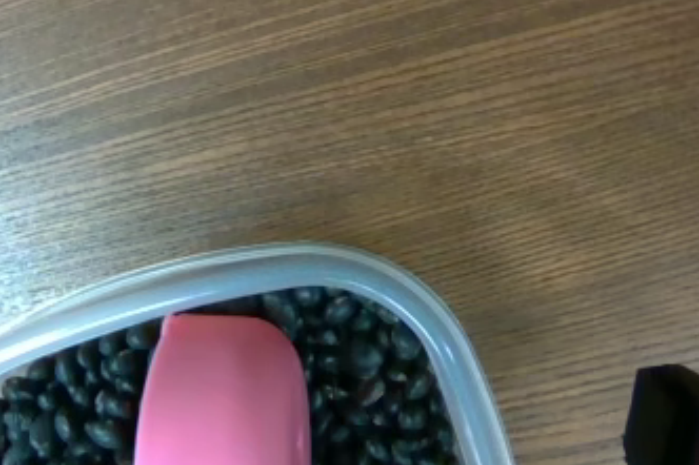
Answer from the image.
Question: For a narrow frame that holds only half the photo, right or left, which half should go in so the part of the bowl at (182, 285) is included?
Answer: Left.

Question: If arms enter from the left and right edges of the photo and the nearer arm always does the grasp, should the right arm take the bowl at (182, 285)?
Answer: No.

